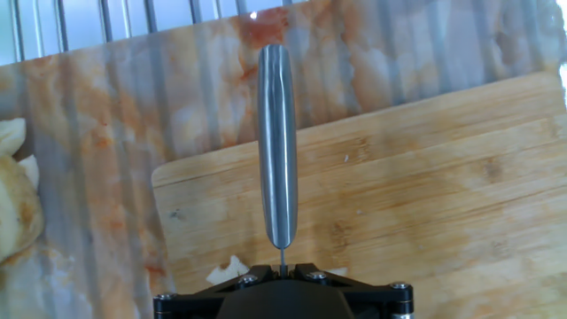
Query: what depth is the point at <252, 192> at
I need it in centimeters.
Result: 32.5
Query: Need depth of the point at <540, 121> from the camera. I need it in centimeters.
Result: 32.2
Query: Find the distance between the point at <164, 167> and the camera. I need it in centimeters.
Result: 32.8
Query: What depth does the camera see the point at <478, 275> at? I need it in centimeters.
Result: 31.7
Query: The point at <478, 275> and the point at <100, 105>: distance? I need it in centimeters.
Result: 34.5
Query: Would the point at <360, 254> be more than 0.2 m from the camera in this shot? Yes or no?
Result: yes
